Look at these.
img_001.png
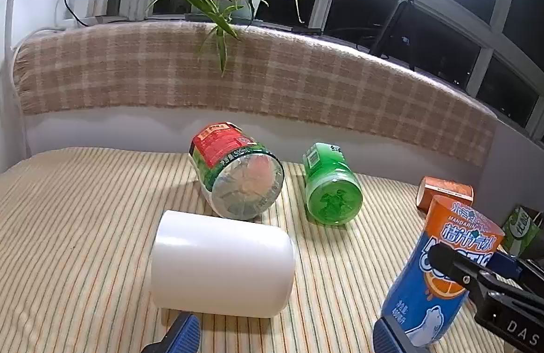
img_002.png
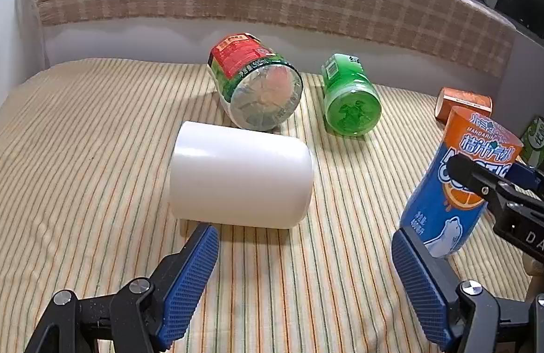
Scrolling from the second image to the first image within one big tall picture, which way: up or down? up
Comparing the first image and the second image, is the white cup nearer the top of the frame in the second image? yes
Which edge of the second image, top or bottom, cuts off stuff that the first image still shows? top
